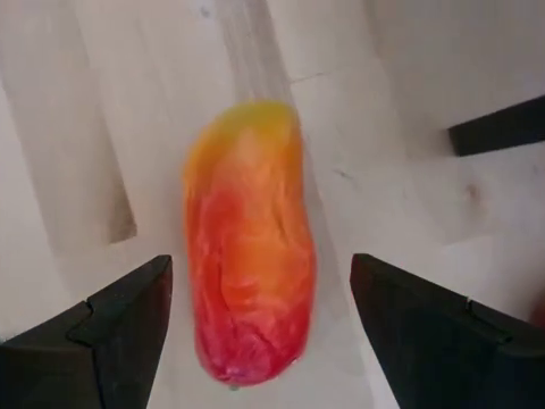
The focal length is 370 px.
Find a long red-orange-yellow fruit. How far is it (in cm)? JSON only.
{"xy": [248, 228], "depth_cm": 13.4}
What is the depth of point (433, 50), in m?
0.174
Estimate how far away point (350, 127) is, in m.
0.178
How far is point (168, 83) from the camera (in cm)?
18.1
